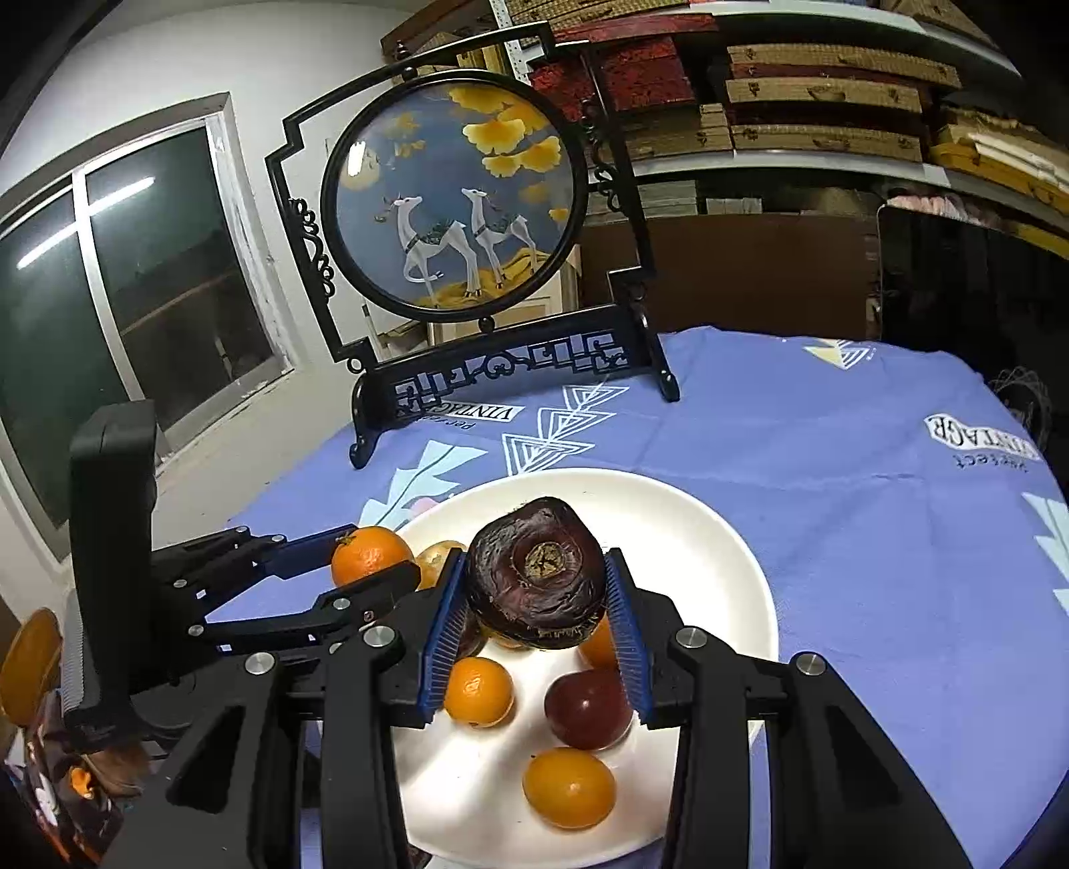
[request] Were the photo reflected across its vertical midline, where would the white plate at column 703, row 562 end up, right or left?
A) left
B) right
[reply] A
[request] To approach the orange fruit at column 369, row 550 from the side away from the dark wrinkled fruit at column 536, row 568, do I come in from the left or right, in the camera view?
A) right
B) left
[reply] B
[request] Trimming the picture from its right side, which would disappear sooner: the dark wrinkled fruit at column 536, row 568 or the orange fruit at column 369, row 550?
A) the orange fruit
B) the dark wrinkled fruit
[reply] B
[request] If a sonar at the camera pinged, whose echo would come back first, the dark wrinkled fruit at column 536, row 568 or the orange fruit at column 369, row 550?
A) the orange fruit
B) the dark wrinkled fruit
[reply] B
